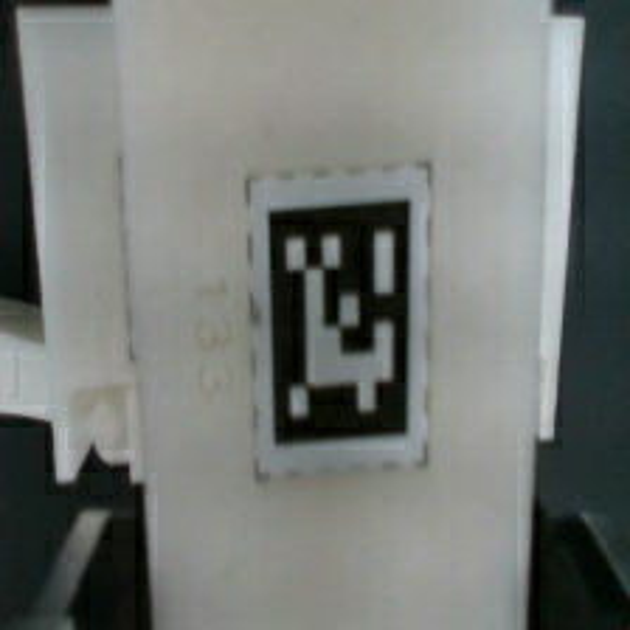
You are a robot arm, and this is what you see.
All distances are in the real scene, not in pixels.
The Euclidean distance from pixel 68,40 to pixel 606,319 measures eleven inches.
The actual distance between pixel 589,322 and pixel 23,268 is close to twelve inches.
Depth comparison of pixel 68,40 and pixel 608,310: the farther is pixel 608,310.
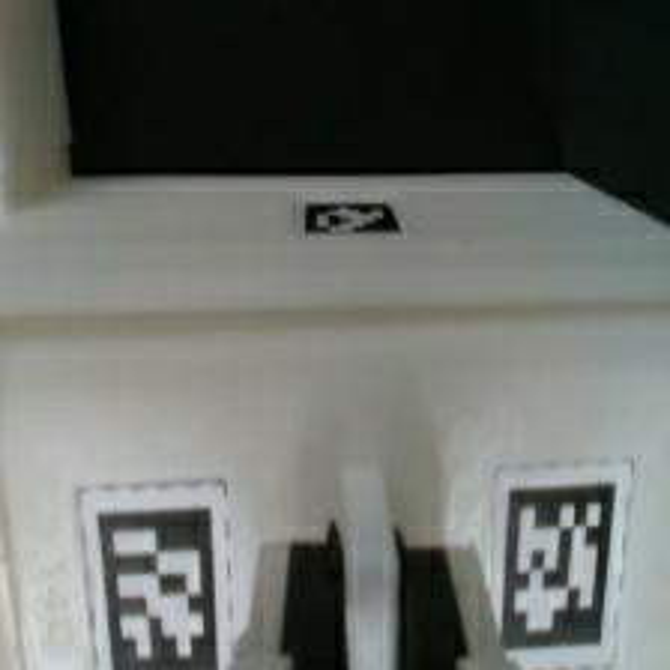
The Euclidean distance from pixel 351,121 to pixel 483,551 measures three inches.
The actual distance between pixel 602,420 and pixel 297,118 is close to three inches.
Depth comparison of pixel 351,121 and pixel 602,420: the farther is pixel 351,121.
